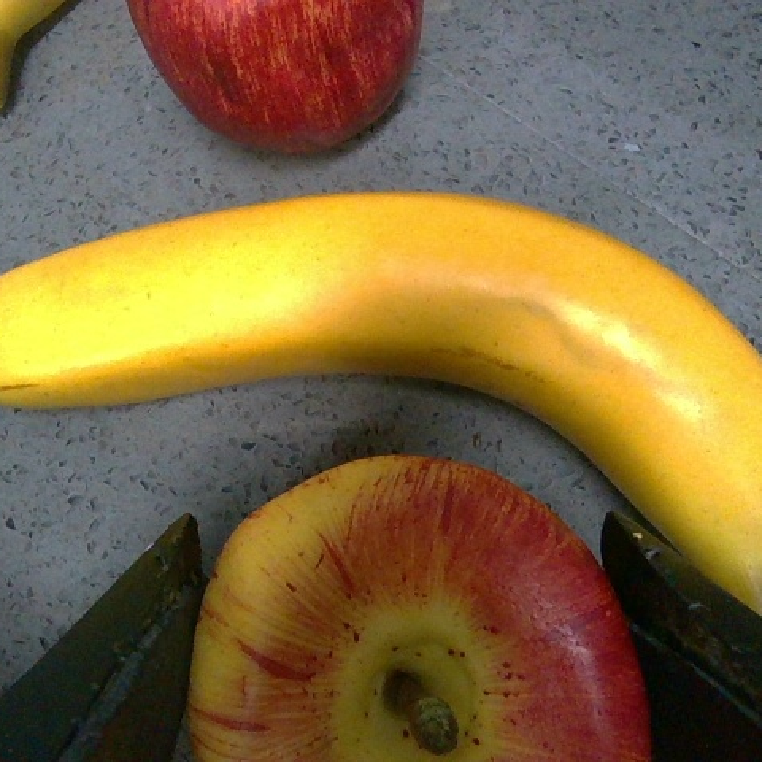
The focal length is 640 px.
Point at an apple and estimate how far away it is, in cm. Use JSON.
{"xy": [419, 621], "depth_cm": 7.8}
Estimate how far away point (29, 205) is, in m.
0.184
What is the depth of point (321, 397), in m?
0.156
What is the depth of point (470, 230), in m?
0.124
